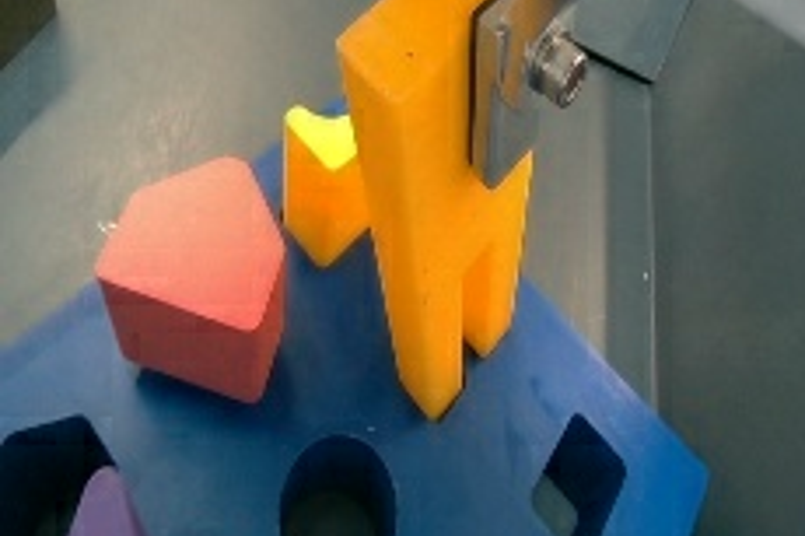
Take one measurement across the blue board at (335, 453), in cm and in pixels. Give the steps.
True span ≈ 23.9 cm
Edges: (110, 453), (691, 453)
Span in the image = 691 − 110 = 581 px
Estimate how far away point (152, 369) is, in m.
0.20
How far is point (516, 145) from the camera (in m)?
0.15
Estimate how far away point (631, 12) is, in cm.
46.3
